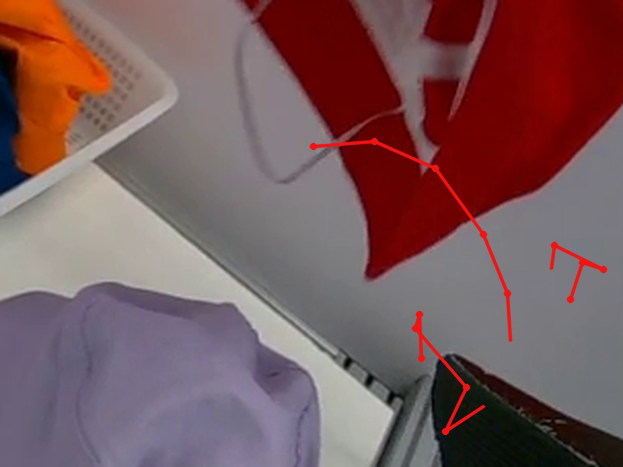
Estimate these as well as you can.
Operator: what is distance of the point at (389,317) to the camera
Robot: Roughly 883 mm
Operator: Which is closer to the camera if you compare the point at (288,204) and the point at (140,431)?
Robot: The point at (140,431)
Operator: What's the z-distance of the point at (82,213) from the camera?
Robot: Roughly 767 mm
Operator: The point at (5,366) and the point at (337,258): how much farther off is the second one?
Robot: Roughly 478 mm
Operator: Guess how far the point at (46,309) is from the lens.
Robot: Roughly 434 mm
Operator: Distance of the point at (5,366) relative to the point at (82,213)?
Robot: Roughly 390 mm
